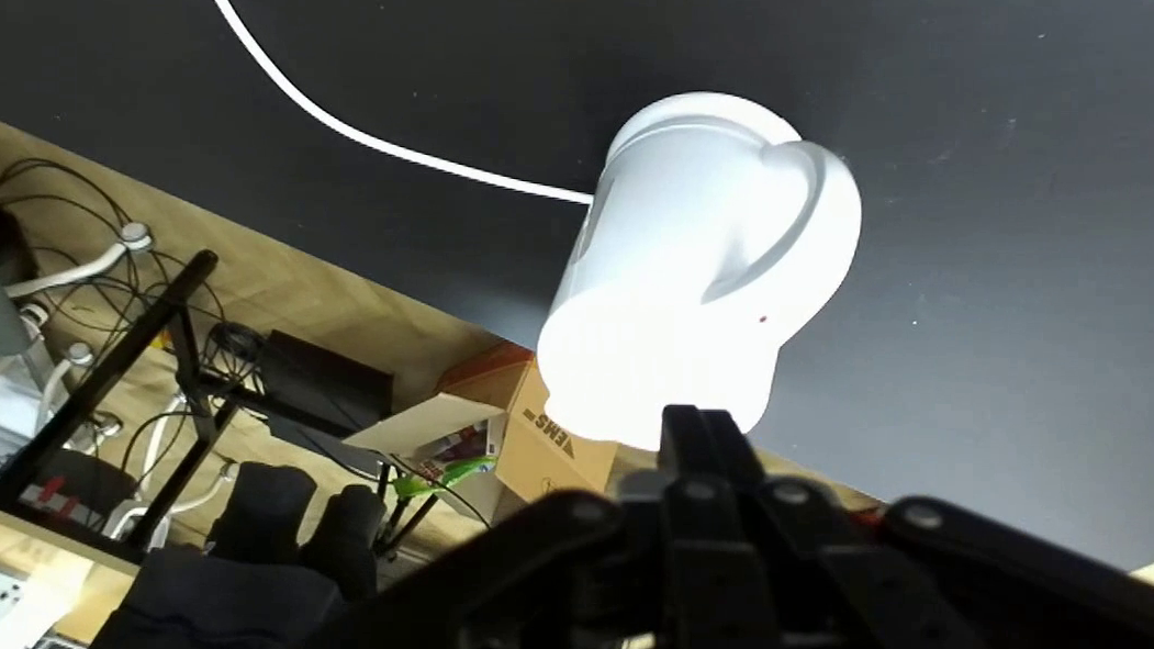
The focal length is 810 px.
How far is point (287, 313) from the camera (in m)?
2.235
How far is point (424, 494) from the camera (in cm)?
234.0
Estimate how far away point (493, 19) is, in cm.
49.3
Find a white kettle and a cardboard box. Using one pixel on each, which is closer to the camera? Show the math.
White kettle: pixel (719, 231), depth ≈ 40.2 cm
Cardboard box: pixel (490, 392), depth ≈ 178.3 cm
Depths: 40.2 < 178.3
Answer: white kettle
